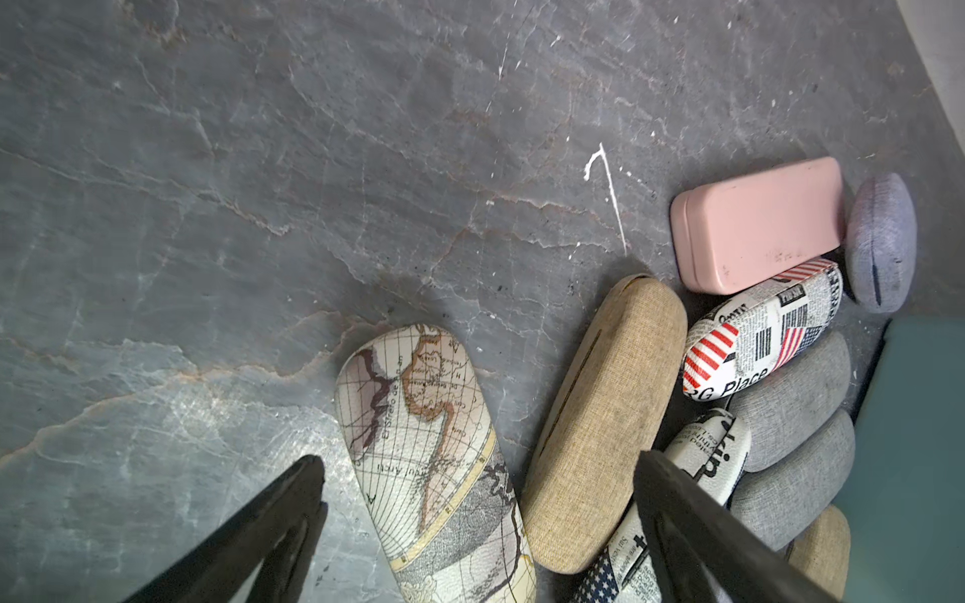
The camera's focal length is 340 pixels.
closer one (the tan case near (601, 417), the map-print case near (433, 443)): The map-print case
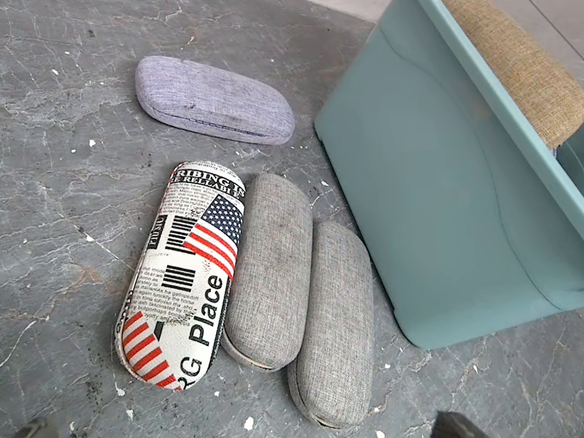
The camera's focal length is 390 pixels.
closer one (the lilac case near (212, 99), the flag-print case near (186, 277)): The flag-print case
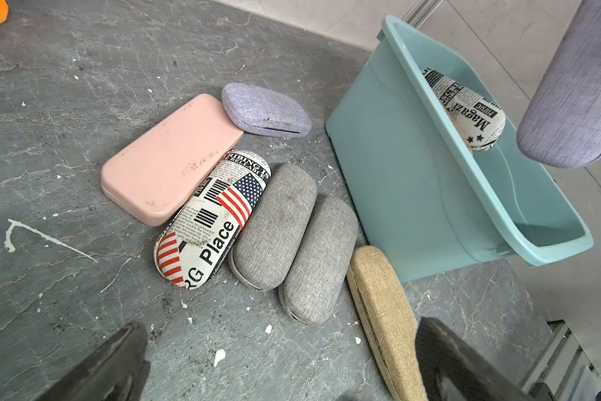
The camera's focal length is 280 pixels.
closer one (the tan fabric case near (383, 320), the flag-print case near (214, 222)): The flag-print case
